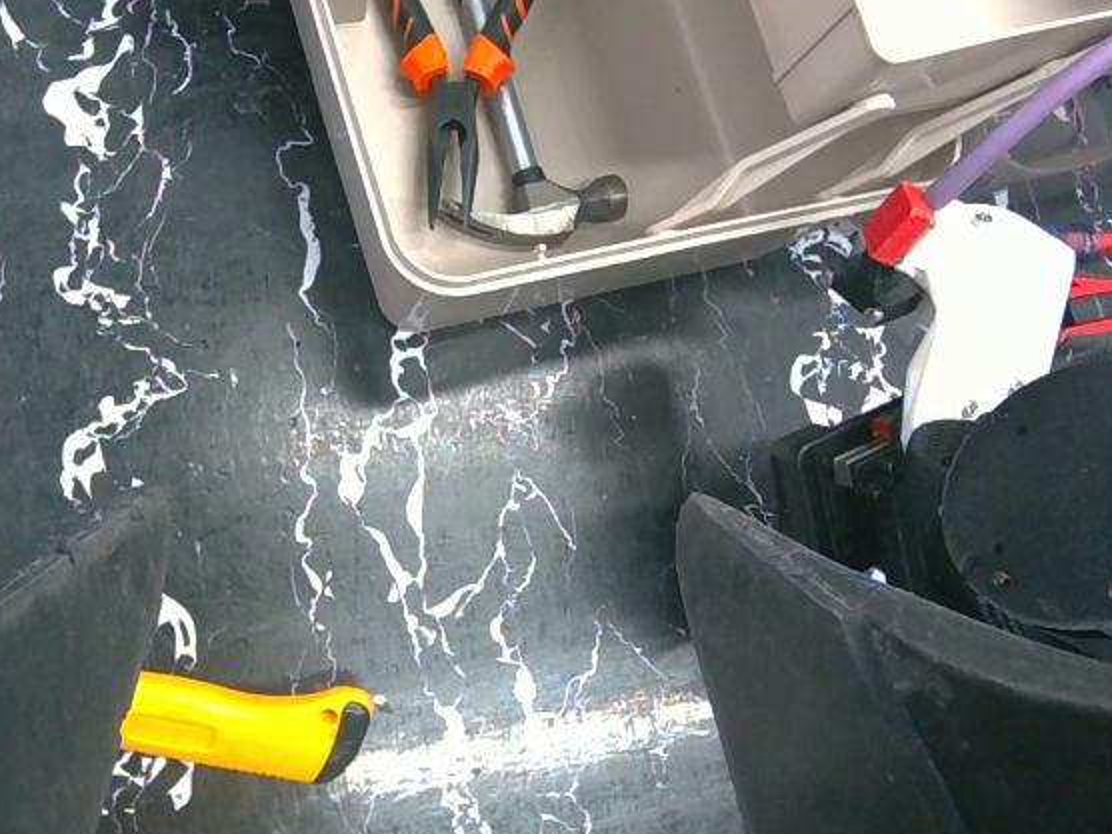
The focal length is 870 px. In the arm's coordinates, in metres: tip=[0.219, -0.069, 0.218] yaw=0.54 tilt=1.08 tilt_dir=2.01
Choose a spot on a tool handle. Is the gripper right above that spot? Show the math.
Tool handle: at (493, 45)
Where the gripper would land: (328, 550)
Offset right in the picture ≈ 0.061 m
Offset up in the picture ≈ 0.209 m
Picture right, in the arm's axes = (cos(yaw), sin(yaw)) = (cos(0.54), sin(0.54)) = (0.858, 0.514)
Picture up, in the arm's axes = (-sin(yaw), cos(yaw)) = (-0.514, 0.858)
Move = offset right × picture right + offset up × picture up = 0.061 × (0.858, 0.514) + 0.209 × (-0.514, 0.858) = (-0.055, 0.211) m
Goal = tip + move = (0.219, -0.069) + (-0.055, 0.211) = (0.164, 0.142) m
Distance to move = √((-0.055)² + 0.211²) = 0.218 m
Lined up (within 0.02 m)? 0.218 ≥ 0.02, so no
